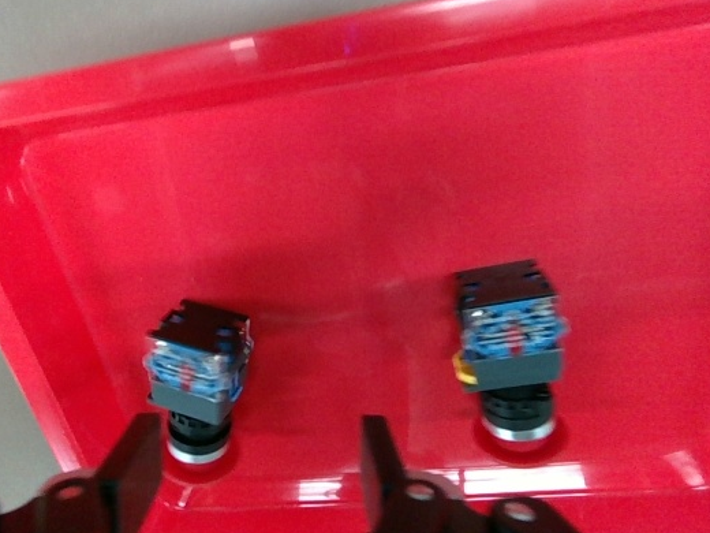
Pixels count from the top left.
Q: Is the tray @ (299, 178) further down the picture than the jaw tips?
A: no
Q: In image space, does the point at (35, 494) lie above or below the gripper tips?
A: below
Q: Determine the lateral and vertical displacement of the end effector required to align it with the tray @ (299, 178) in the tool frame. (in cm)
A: right: 1.3 cm and up: 8.2 cm
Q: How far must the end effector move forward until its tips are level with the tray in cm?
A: 5.4 cm
